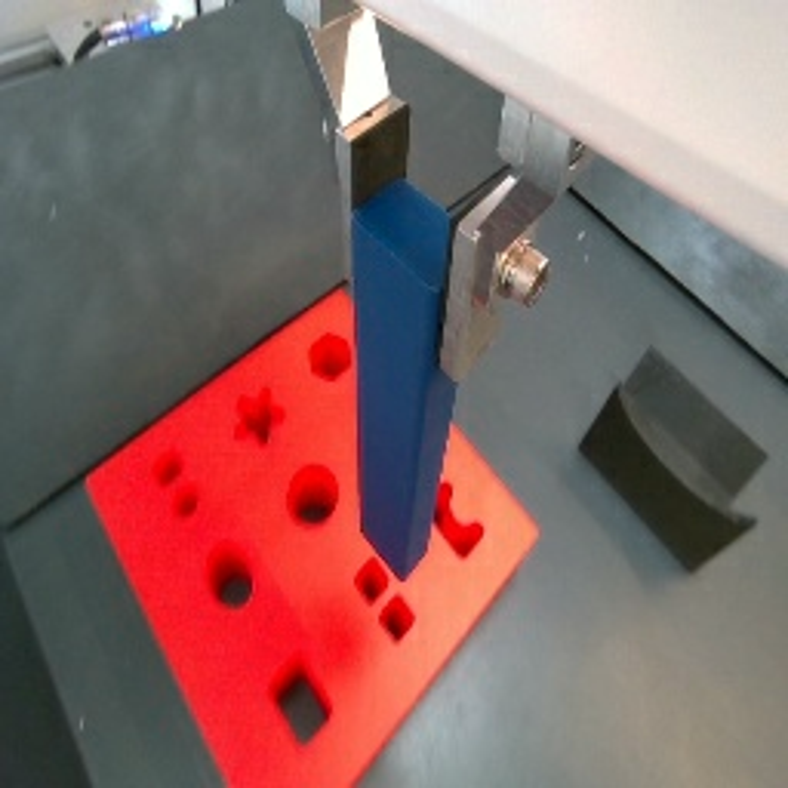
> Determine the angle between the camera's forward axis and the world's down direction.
36°
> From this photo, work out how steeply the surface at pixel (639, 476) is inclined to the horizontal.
90°
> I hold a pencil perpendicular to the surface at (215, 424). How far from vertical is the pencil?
1°
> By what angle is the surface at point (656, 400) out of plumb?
40°
